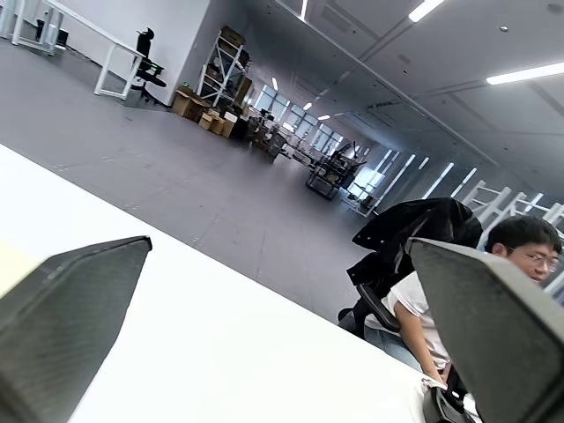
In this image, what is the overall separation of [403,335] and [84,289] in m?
1.01

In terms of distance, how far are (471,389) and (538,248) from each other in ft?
3.64

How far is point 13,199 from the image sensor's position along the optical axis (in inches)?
12.74

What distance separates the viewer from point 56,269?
0.06 m

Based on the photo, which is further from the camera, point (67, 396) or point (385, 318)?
point (385, 318)

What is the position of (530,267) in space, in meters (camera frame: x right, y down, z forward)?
(0.813, 0.134, 0.871)

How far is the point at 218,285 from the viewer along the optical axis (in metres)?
0.41

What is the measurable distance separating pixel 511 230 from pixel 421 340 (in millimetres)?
484

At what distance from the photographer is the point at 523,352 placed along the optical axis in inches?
2.02

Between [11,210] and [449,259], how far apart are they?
0.43m

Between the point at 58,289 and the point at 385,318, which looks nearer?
the point at 58,289

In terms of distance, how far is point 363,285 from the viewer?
3.117 feet

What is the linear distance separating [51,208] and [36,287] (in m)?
0.39

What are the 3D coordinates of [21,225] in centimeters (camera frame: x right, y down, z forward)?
(-29.5, -0.1, 30.1)

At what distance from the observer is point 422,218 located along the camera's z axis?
0.98 meters

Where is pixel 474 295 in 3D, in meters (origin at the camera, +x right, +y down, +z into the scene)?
(0.047, 0.017, 0.065)

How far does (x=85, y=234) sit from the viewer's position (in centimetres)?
34.2

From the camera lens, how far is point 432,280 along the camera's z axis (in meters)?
0.09

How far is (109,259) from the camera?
76mm

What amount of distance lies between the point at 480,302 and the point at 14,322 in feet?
0.31
